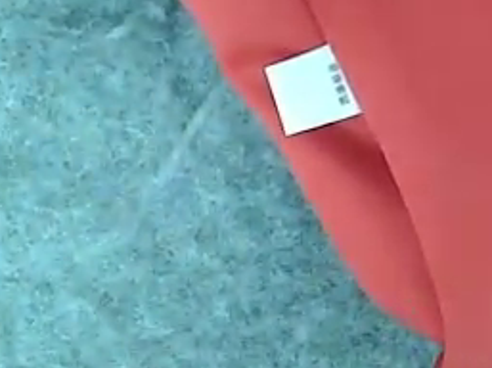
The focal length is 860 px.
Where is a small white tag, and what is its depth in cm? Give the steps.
Location: (313, 92)
Opposite edges: (301, 56), (324, 126)
Size in pixels = sqrt((324 - 301)**2 + (126 - 56)**2) = 74 px
True size ~ 1.4 cm
Depth = focal length * true size / size in pixels = 860 * 1.4 / 74 = 16.3 cm
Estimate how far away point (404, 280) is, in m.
0.18
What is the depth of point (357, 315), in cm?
21.6
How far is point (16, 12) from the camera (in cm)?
19.1
